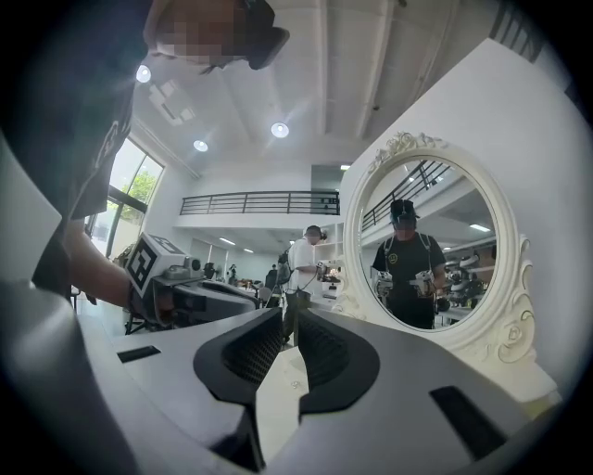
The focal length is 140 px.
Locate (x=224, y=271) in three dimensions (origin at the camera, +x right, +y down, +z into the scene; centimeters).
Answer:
(-262.7, 126.1, 480.4)

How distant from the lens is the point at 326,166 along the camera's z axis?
423.4 centimetres

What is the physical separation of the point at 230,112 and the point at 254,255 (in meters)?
4.558

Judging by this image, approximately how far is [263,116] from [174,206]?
154.16 inches

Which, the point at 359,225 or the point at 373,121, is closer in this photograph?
the point at 359,225

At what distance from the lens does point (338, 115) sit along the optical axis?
2.997 meters

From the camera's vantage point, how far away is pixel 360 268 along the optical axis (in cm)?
45.4

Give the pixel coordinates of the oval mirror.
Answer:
[432, 242]

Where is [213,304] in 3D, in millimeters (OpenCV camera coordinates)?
(-92, 75, 135)

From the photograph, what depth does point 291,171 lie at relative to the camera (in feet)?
13.687

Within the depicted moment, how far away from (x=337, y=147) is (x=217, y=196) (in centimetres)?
410.3

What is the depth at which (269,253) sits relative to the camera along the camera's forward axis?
200.18 inches

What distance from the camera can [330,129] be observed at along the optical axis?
337.5 cm

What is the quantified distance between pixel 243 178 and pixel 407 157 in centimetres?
461.5

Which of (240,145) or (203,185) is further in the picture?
(203,185)

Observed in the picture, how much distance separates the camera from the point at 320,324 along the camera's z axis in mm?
78

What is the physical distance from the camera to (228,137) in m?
3.405

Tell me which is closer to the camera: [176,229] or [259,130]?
[259,130]
